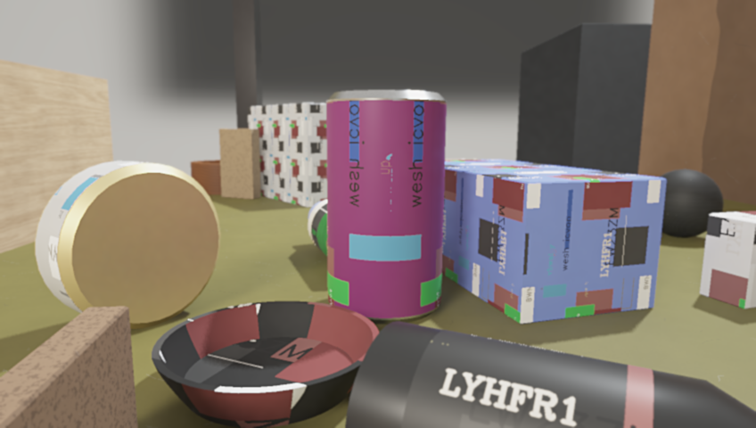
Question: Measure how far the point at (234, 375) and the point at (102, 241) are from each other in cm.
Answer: 9.4 cm

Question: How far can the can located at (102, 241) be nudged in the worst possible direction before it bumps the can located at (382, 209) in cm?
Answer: 6.1 cm

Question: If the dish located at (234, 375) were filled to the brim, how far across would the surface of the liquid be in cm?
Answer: 8.4 cm

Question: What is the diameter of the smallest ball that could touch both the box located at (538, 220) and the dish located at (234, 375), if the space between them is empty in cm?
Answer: 9.1 cm

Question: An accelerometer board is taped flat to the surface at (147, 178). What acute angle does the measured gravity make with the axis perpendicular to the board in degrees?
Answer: 90°

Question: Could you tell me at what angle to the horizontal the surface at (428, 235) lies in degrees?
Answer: 90°

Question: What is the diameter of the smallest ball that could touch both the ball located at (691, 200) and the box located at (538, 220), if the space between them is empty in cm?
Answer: 15.7 cm

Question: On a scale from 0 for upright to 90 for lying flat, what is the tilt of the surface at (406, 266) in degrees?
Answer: 0°

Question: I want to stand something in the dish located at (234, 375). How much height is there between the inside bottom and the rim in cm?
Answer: 1.5 cm

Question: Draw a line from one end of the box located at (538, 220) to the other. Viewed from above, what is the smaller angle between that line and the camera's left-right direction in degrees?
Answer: 72°

